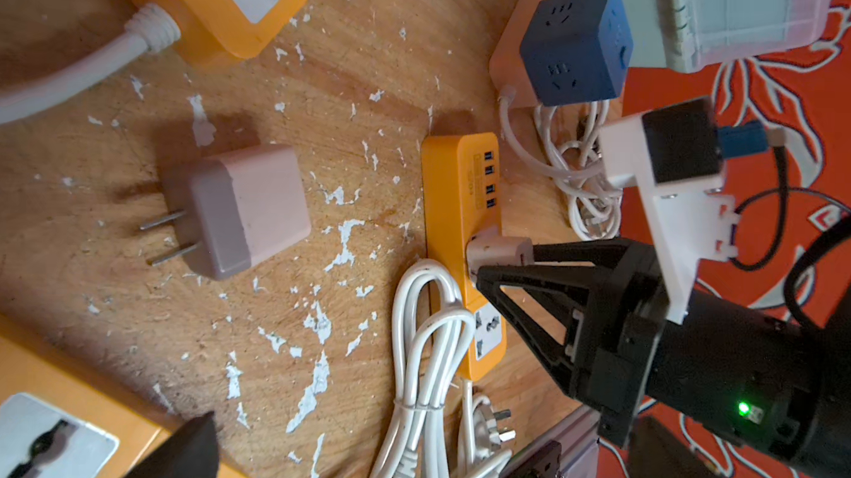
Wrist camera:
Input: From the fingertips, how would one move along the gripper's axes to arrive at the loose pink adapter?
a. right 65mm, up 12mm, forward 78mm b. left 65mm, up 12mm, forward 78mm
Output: b
